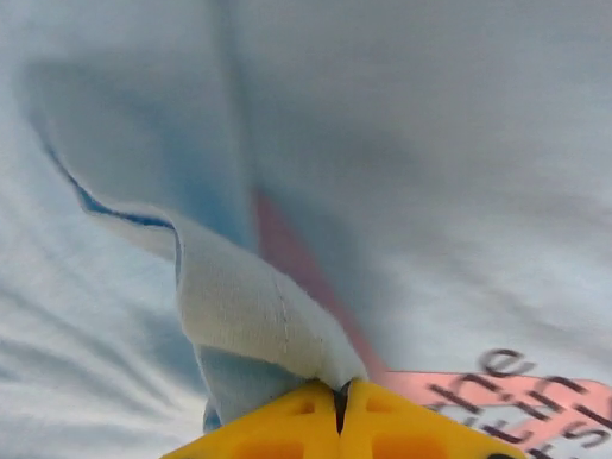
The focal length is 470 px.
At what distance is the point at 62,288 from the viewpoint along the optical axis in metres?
0.119

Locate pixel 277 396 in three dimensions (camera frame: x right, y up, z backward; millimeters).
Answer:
(-5, -31, -88)

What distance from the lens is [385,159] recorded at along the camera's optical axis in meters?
0.109

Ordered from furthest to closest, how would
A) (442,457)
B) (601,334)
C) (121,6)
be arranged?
(601,334)
(121,6)
(442,457)

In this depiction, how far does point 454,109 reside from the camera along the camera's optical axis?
10.4 centimetres

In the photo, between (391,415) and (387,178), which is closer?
(391,415)

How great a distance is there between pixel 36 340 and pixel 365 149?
0.320 feet

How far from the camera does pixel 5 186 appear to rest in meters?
0.110

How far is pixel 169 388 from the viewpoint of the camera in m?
0.129

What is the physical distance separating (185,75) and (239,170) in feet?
0.075

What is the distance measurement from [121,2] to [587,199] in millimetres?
115

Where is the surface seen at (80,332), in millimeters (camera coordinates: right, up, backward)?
(-58, -27, -124)

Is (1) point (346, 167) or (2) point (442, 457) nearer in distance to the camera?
(2) point (442, 457)

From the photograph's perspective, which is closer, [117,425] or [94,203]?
[94,203]

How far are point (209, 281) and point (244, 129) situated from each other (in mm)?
37

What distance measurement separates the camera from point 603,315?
12.4cm

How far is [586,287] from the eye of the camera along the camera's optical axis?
12.1cm

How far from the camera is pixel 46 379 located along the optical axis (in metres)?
0.130

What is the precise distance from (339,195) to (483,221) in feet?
0.121

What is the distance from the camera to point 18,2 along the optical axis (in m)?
0.097

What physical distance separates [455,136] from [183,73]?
62 mm

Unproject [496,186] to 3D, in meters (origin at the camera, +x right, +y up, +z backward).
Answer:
(0.046, 0.011, -0.111)

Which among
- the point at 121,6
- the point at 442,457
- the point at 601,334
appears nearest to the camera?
the point at 442,457
